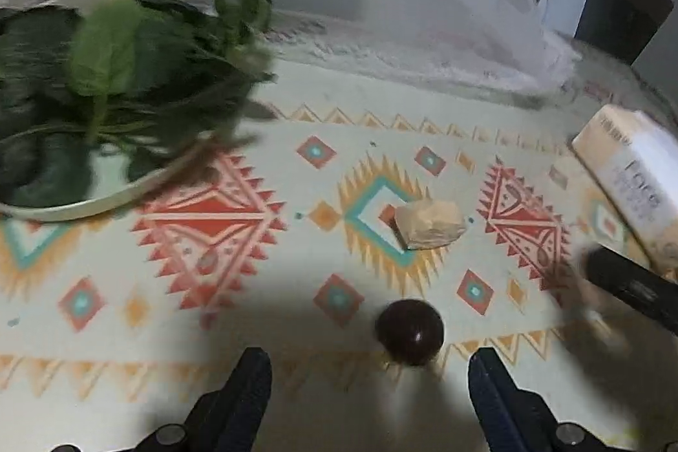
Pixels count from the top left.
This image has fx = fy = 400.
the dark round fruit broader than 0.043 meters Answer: no
